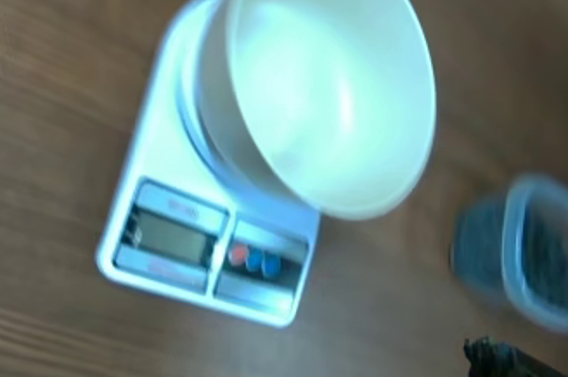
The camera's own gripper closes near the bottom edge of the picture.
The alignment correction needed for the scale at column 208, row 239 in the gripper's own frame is 6 mm to the left and 125 mm down.
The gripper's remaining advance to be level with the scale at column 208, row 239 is 230 mm.
